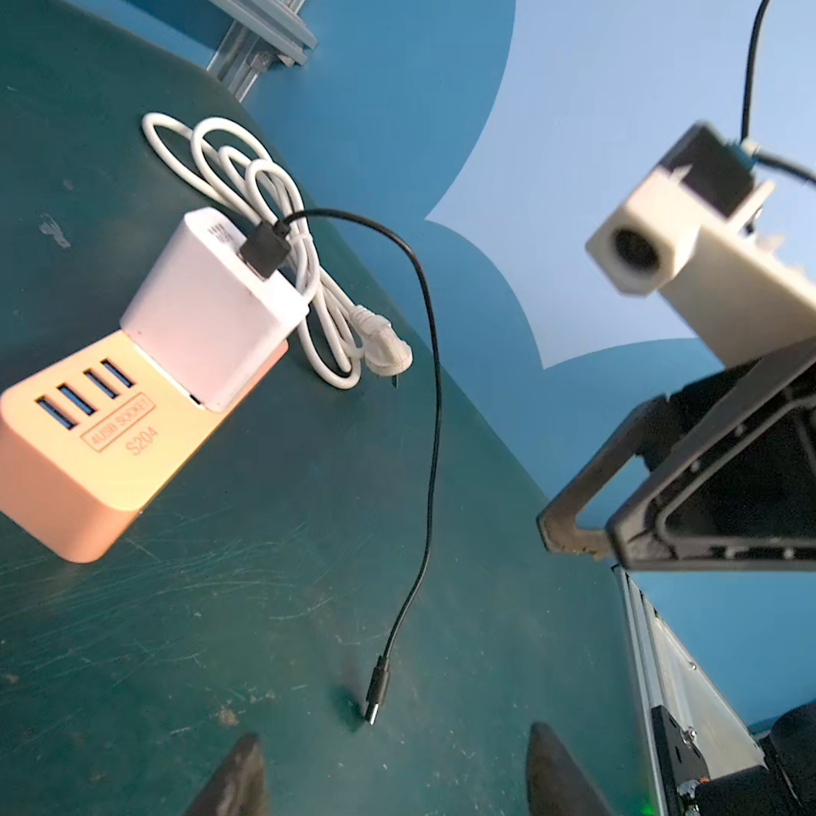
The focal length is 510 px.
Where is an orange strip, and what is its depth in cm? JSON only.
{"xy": [84, 455], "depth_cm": 15.0}
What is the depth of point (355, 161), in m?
0.544
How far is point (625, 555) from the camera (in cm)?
16.6
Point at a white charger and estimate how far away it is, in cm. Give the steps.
Location: (211, 311)
Endpoints: (156, 364), (248, 266)
Span in the image = √((248 − 156)² + (364 − 266)²) = 134 px
Actual span ≈ 5.0 cm
Depth = focal length × actual span ÷ span in the image = 510 × 5.0 ÷ 134 = 19.0 cm
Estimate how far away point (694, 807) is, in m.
0.374
